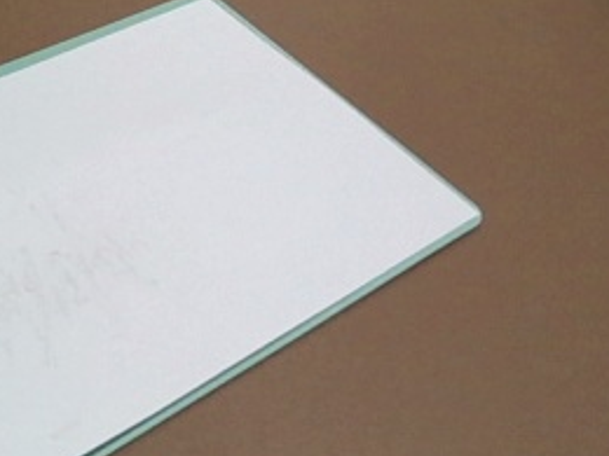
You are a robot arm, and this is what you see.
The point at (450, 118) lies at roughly 46.5 centimeters from the camera.
